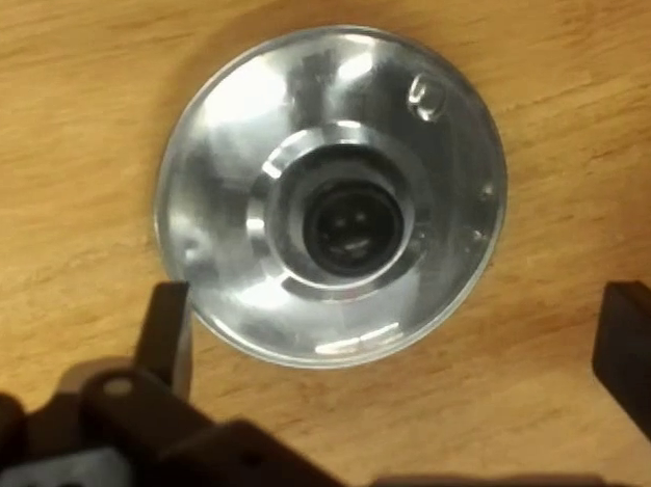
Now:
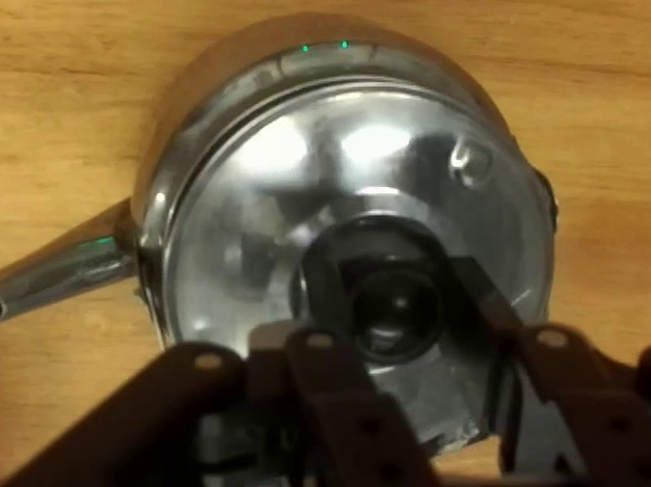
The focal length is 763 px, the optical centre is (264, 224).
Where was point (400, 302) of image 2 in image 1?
moved
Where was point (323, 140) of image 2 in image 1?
out of view
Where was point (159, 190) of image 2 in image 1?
moved
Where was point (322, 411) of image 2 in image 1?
on the gripper
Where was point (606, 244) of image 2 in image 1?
out of view
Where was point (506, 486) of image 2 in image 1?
on the gripper
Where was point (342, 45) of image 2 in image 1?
out of view
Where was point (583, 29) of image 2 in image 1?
out of view
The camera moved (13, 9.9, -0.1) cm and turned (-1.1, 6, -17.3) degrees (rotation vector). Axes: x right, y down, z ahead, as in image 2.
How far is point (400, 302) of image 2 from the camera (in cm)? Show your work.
Match in image 1: it moved, so can't triangulate
Depth by eye ~ 15.8 cm
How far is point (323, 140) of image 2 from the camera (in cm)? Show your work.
Match in image 1: out of view, so can't triangulate
Depth by eye ~ 16.3 cm
